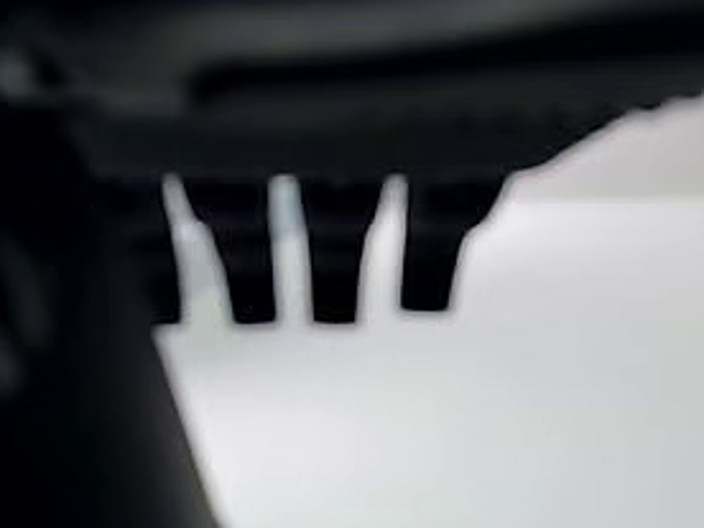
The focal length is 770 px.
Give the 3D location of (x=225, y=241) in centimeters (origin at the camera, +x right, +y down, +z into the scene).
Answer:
(-2.2, -0.4, 13.2)

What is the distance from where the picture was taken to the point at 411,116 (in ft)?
0.21

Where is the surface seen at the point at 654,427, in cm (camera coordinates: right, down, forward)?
(41.8, 22.7, 106.1)

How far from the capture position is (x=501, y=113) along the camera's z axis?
0.218 ft

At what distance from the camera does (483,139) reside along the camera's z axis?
0.07m

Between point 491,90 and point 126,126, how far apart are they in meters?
0.03

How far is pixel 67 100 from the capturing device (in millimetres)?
53

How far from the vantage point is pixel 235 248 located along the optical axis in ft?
0.43

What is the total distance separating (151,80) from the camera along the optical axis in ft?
0.18

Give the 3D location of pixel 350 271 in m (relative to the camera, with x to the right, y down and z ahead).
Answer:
(0.000, 0.002, 0.157)

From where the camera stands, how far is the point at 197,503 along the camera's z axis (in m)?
0.06

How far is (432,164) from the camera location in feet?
0.25

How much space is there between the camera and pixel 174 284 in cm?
10.6

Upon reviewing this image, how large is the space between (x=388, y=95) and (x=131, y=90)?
0.062ft
